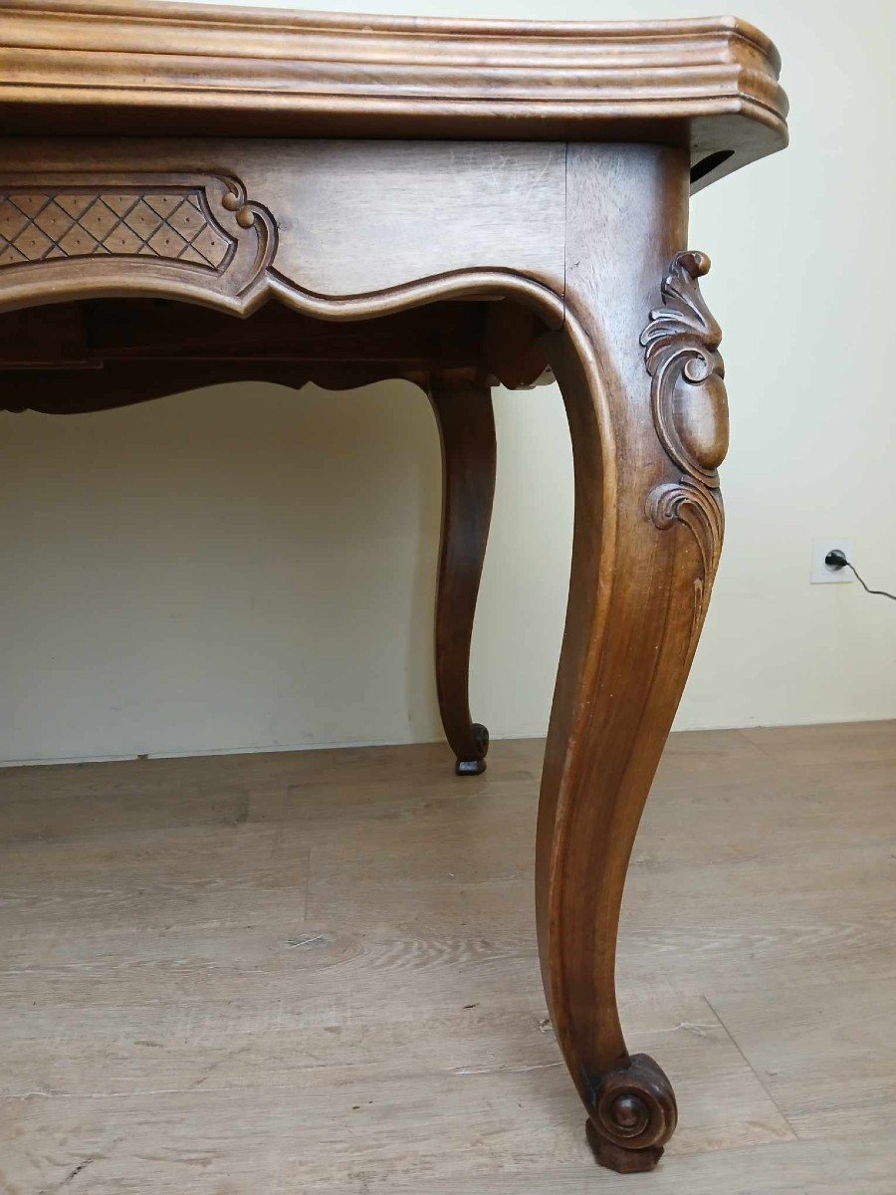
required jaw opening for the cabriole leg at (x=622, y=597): 8.6 cm
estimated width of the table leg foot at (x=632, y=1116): 6.0 cm
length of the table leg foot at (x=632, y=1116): 8.6 cm
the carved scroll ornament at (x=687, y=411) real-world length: 24.4 cm
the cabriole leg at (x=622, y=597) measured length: 67.0 cm
